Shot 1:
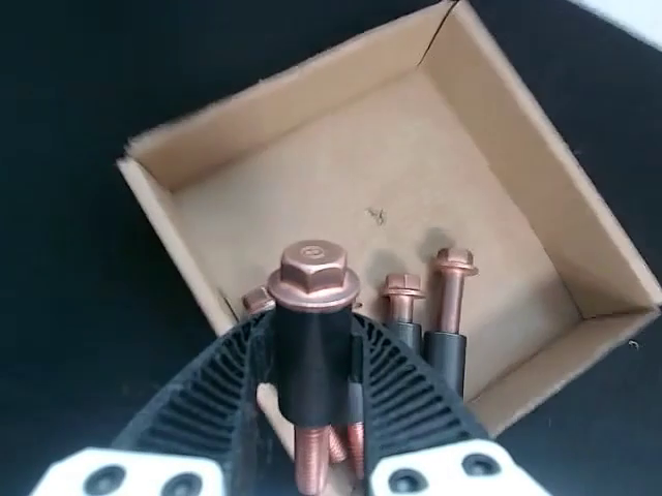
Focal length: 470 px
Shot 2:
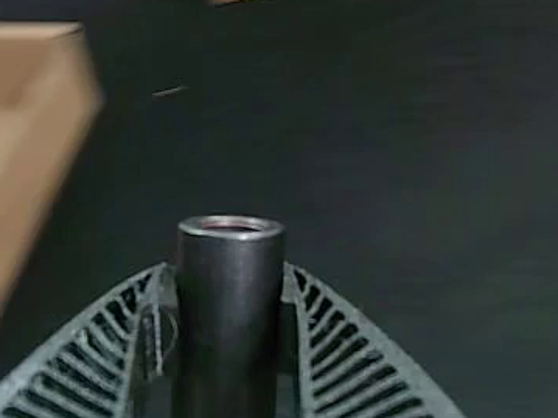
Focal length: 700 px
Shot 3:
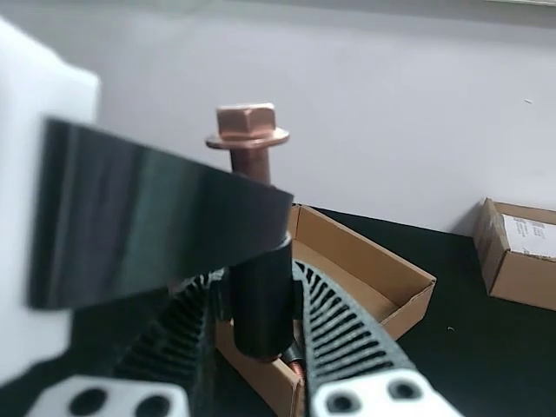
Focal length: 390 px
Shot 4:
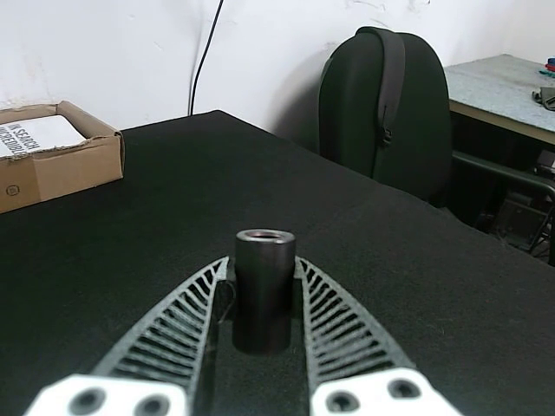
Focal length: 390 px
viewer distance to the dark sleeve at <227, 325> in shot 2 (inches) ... 4.9
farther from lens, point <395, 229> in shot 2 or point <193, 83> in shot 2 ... point <193, 83> in shot 2
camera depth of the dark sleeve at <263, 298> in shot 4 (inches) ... 5.0
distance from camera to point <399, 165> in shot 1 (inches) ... 9.5
